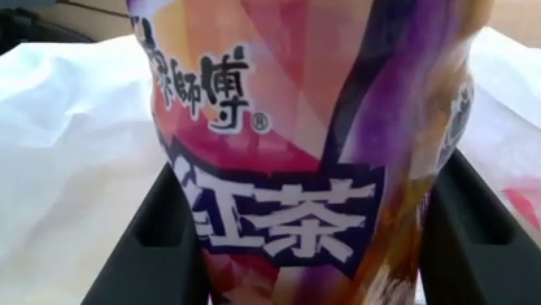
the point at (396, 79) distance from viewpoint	6 centimeters
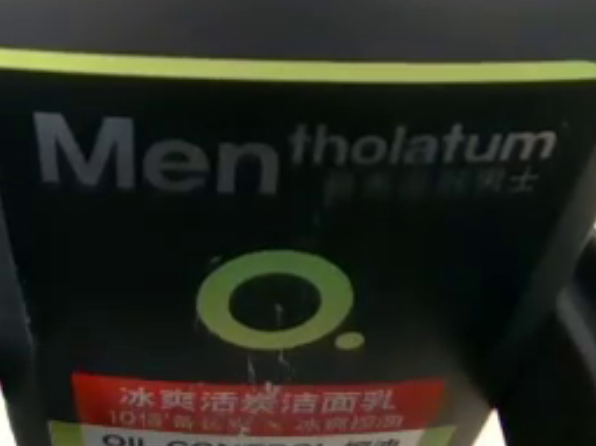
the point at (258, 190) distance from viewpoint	7 centimeters
